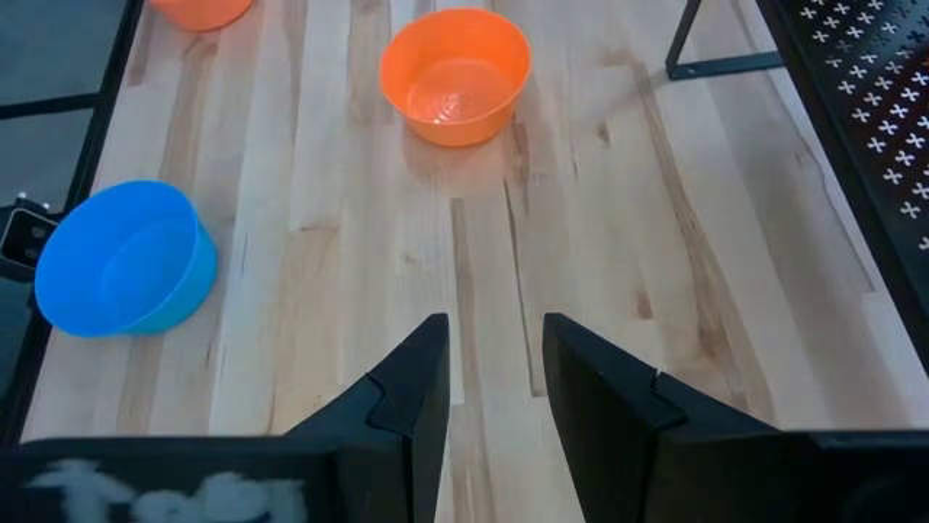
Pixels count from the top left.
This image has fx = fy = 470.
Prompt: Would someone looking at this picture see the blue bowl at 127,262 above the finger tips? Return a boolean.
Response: true

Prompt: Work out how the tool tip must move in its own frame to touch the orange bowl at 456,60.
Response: left by 16 mm / up by 74 mm / forward by 352 mm

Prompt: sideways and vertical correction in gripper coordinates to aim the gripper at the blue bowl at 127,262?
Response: left by 279 mm / down by 78 mm

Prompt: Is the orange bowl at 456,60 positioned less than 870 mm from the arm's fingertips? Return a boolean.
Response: true

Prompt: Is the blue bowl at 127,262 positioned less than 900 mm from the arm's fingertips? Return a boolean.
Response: true

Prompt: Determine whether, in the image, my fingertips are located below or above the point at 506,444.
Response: above

